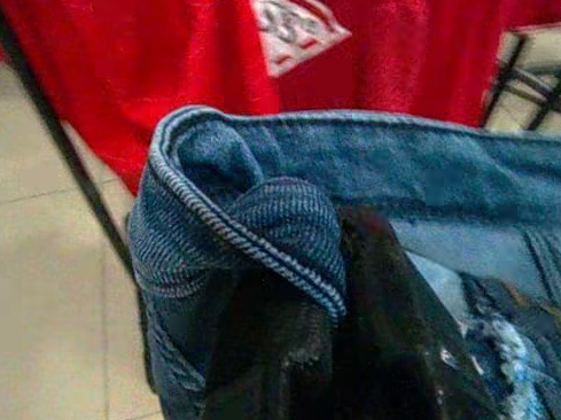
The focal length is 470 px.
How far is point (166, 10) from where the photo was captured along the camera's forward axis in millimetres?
408

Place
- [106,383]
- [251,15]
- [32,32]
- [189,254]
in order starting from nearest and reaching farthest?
1. [189,254]
2. [251,15]
3. [32,32]
4. [106,383]

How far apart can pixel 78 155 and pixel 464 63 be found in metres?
0.52

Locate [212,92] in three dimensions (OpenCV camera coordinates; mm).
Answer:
(-65, -113, 444)

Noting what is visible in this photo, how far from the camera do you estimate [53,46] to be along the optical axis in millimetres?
493

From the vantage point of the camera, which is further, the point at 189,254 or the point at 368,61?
the point at 368,61

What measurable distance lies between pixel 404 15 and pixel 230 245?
0.41 metres

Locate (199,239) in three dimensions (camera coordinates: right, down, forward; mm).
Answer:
(-12, 4, 68)

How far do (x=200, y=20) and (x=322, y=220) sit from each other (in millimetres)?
371

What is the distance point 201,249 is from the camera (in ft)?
0.23

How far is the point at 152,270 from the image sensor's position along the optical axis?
0.08m

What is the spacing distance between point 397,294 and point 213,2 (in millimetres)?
371

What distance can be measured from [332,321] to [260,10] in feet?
1.58

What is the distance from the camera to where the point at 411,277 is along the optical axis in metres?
0.07

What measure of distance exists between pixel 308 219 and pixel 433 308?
0.02 meters

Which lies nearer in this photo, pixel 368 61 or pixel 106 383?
pixel 368 61

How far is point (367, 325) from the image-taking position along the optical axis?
61 millimetres

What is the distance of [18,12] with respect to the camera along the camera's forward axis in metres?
0.46

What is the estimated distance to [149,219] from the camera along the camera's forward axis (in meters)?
0.08

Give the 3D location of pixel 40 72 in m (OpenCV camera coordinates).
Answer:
(-0.273, -0.156, 0.524)

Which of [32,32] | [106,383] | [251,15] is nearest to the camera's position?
[251,15]

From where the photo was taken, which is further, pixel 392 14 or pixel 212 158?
pixel 392 14

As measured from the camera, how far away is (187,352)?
9.0 centimetres
